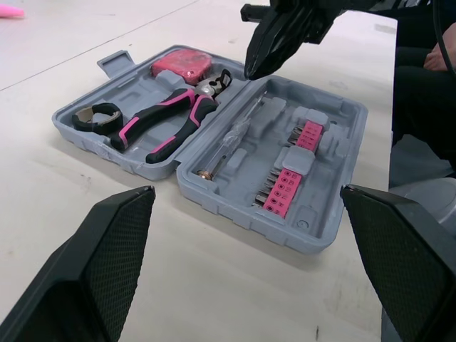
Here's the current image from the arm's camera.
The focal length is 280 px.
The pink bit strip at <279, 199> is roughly 1.6 cm across.
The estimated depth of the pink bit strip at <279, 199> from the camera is 19.7 cm.
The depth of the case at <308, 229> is 19.1 cm.
